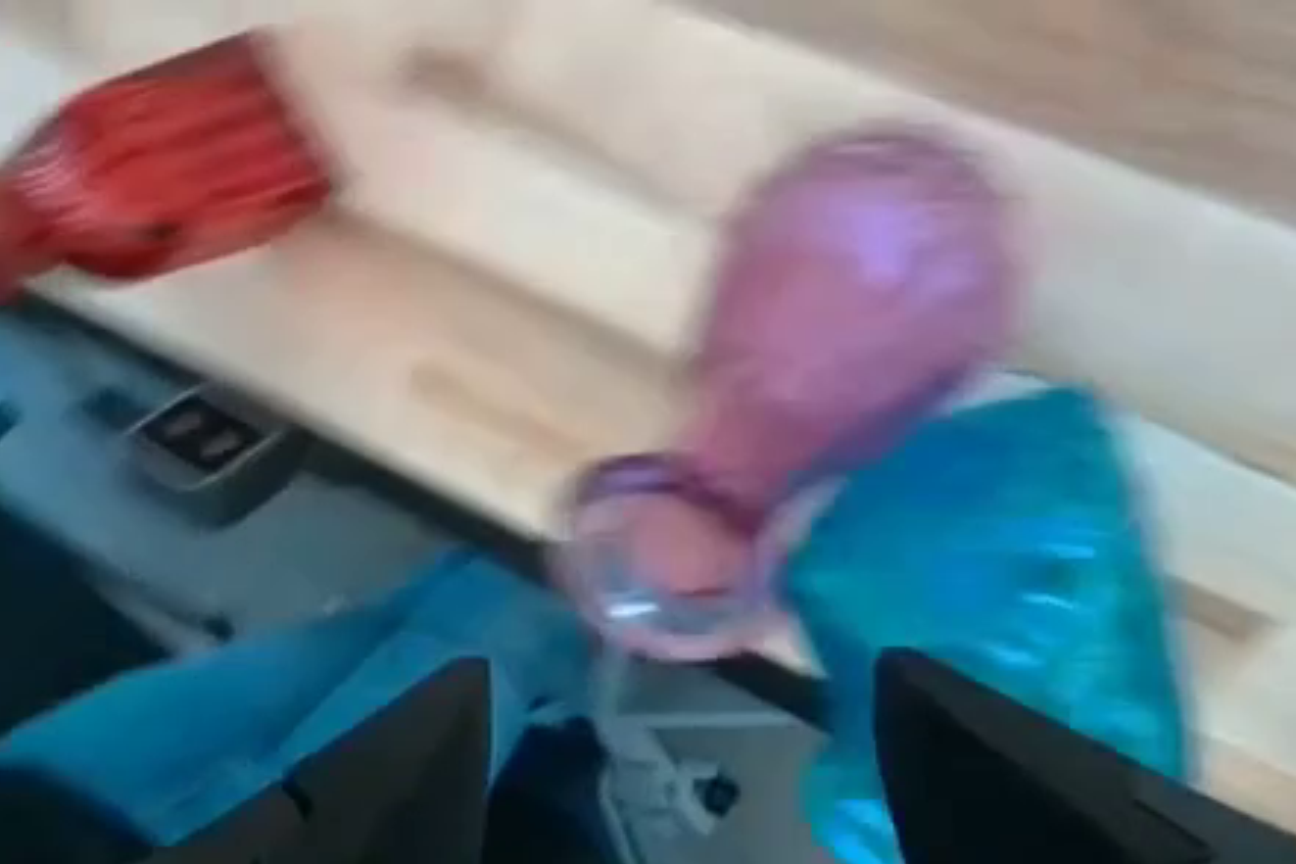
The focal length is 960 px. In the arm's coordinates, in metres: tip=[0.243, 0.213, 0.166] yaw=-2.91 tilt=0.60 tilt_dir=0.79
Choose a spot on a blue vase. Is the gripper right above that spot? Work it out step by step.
Blue vase: at (971, 559)
Going straight down, the gripper lands at: (970, 265)
Offset right in the image ≈ 0.021 m
Offset up in the image ≈ -0.033 m
Image right, in the arm's axes = (cos(yaw), sin(yaw)) = (cos(-2.91), sin(-2.91)) = (-0.973, -0.230)
Image up, in the arm's axes = (-sin(yaw), cos(yaw)) = (0.230, -0.973)
Move = offset right * image right + offset up * image up = 0.021 * (-0.973, -0.230) + (-0.033) * (0.230, -0.973) = (-0.028, 0.027) m
Goal = tip + move = (0.243, 0.213) + (-0.028, 0.027) = (0.215, 0.240) m
Length of the move = sqrt((-0.028)^2 + 0.027^2) = 0.039 m
Lined up (within 0.02 m)? 0.039 >= 0.02, so no
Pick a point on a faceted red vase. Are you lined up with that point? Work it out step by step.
Faceted red vase: at (168, 171)
Going straight down, the gripper lands at: (970, 265)
Offset right in the image ≈ -0.210 m
Offset up in the image ≈ -0.002 m
Image right, in the arm's axes = (cos(yaw), sin(yaw)) = (cos(-2.91), sin(-2.91)) = (-0.973, -0.230)
Image up, in the arm's axes = (-sin(yaw), cos(yaw)) = (0.230, -0.973)
Move = offset right * image right + offset up * image up = -0.210 * (-0.973, -0.230) + (-0.002) * (0.230, -0.973) = (0.204, 0.050) m
Goal = tip + move = (0.243, 0.213) + (0.204, 0.050) = (0.447, 0.263) m
Length of the move = sqrt(0.204^2 + 0.050^2) = 0.210 m
Lined up (within 0.02 m)? 0.210 >= 0.02, so no
